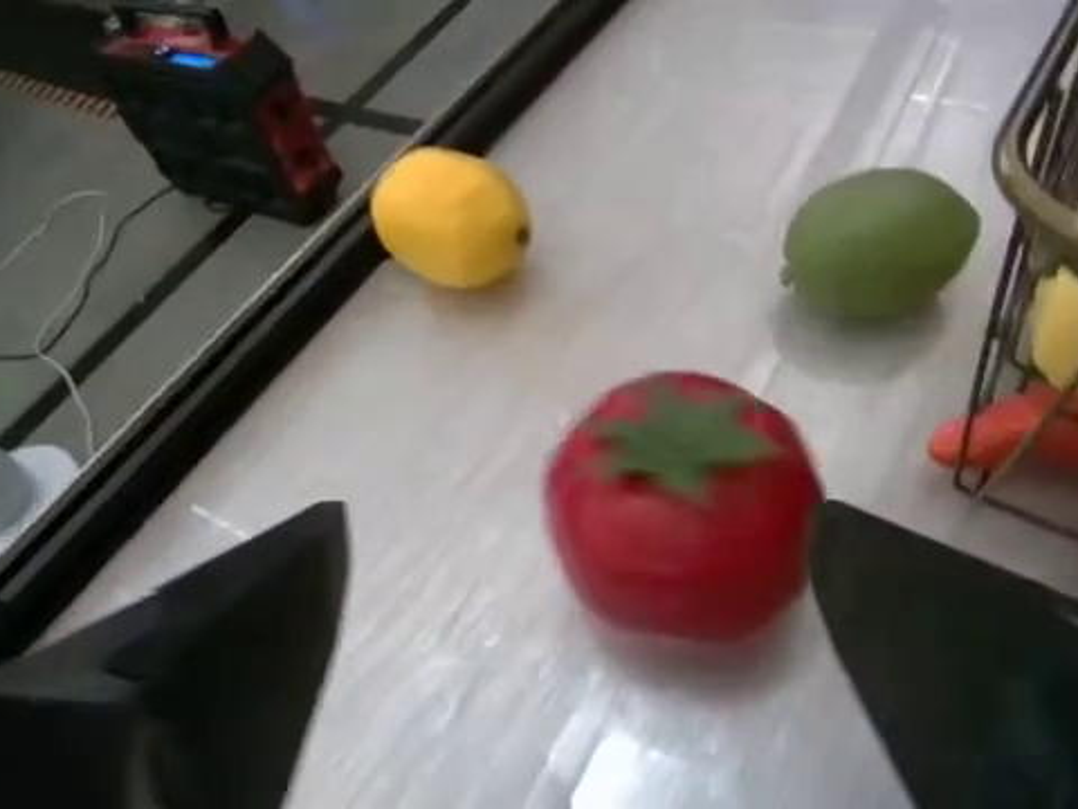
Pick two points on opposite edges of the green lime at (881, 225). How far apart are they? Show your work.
Physical span: about 4.9 cm
Opposite edges: (881, 169), (881, 322)
Span in the image = 322 - 169 = 153 px
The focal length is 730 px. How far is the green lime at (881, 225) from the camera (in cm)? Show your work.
Distance = focal length * physical span / span in the image = 730 * 4.9 / 153 = 23.4 cm
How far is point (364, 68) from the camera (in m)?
2.213
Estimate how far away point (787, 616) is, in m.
0.202
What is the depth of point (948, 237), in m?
0.225
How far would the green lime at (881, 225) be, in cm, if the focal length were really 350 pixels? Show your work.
Distance = focal length * physical span / span in the image = 350 * 4.9 / 153 = 11.2 cm
